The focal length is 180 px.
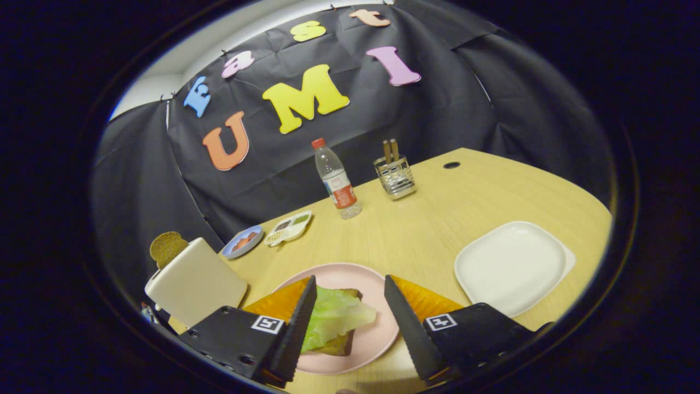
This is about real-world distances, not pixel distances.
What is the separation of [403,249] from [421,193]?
8.16 inches

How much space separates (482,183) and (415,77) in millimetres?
694

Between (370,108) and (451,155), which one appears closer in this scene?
(451,155)

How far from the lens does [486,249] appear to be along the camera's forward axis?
16.9 cm

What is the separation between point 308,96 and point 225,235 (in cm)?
99.3

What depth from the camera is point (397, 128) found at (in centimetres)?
72.9

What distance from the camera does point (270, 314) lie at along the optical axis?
0.073 metres

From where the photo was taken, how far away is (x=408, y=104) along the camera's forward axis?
67.7 cm

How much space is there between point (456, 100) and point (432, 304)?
0.955 metres

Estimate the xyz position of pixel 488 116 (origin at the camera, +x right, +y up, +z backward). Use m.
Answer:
(0.708, 0.505, -0.618)

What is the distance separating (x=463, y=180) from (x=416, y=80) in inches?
25.60

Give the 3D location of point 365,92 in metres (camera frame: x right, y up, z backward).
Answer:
(0.045, 0.560, -0.661)

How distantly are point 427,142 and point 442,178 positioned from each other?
40.5 cm

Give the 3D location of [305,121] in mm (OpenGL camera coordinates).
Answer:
(-229, 414, -713)

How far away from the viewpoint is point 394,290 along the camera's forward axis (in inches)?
4.53

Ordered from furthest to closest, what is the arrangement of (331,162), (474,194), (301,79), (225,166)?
(225,166), (301,79), (331,162), (474,194)

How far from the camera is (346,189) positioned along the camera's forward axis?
1.420 feet

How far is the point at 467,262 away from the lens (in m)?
0.170

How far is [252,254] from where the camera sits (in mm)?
475

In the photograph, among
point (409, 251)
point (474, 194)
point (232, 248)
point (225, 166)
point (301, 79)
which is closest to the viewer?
point (409, 251)

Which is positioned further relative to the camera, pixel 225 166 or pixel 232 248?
pixel 225 166

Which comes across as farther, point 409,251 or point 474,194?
point 474,194

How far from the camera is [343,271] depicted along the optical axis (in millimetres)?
233
